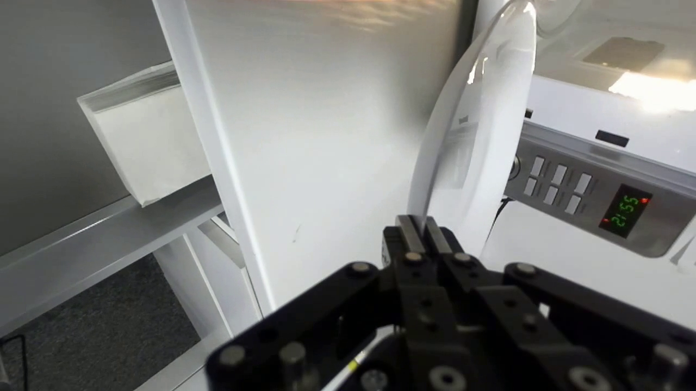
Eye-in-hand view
(1) Okay, the spot at [364, 275] versus the spot at [273, 201]: which one's closer to the camera? Use a full sentence.
Solution: For the spot at [364, 275] versus the spot at [273, 201], closer to the camera is the spot at [364, 275].
(2) What is the true 3D distance from the spot at [273, 201] to the spot at [176, 175]? Measure in centimetres. Use a full sentence.
Solution: Measured point to point, the spot at [273, 201] and the spot at [176, 175] are 15.4cm apart.
(3) the spot at [187, 256] further from lens than the spot at [267, 54]
Solution: Yes
(4) If you stretched a string from the spot at [364, 275] straight to the spot at [647, 296], how long would it be? Measure in centimetres. Use a full sentence.
Solution: Taking depth into account, the spot at [364, 275] and the spot at [647, 296] are 82.6cm apart.
(5) Say the depth of the spot at [176, 175]. Measure in centimetres. Use a full sentence.
Solution: The z-distance from the camera to the spot at [176, 175] is 40.2cm.
(6) How do the spot at [647, 296] and the spot at [653, 344] compare, which is closer to the camera? Use a full sentence.
Solution: The spot at [647, 296] and the spot at [653, 344] differ in depth, and the closer of them is the spot at [653, 344].
